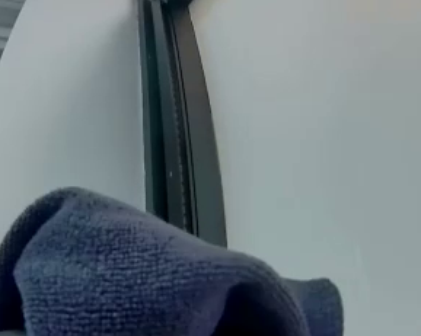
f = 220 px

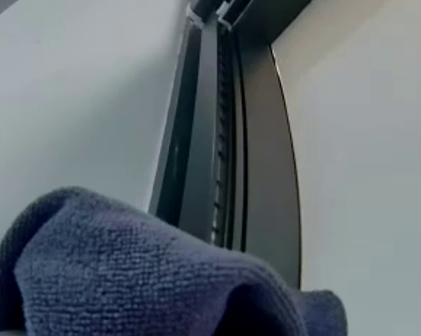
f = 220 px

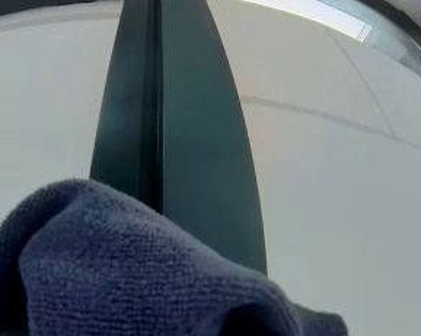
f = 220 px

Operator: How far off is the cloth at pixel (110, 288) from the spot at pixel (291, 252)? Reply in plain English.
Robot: From the spot at pixel (291, 252) to the cloth at pixel (110, 288) it is 0.224 meters.
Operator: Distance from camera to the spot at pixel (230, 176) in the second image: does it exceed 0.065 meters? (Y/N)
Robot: Y
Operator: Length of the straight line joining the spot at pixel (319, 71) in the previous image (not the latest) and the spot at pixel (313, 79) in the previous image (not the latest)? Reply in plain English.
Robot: The distance separating the spot at pixel (319, 71) in the previous image (not the latest) and the spot at pixel (313, 79) in the previous image (not the latest) is roughly 0.009 meters.
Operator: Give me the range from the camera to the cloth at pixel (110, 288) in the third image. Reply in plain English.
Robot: Measured from the camera, the cloth at pixel (110, 288) in the third image is 0.047 meters away.
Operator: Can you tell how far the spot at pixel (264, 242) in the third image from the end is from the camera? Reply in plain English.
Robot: The distance from the camera to the spot at pixel (264, 242) in the third image from the end is 0.280 meters.
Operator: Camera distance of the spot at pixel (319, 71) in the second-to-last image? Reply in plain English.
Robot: The spot at pixel (319, 71) in the second-to-last image is at a depth of 0.208 meters.
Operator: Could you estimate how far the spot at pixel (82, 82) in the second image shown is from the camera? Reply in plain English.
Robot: Relative to the camera, the spot at pixel (82, 82) in the second image shown sits at a depth of 0.218 meters.
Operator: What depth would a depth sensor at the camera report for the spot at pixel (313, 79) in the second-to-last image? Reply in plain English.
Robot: The z-distance from the camera to the spot at pixel (313, 79) in the second-to-last image is 0.213 meters.
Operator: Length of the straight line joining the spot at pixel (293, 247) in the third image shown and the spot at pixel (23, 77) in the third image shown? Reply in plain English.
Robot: The straight-line distance between the spot at pixel (293, 247) in the third image shown and the spot at pixel (23, 77) in the third image shown is 0.438 meters.
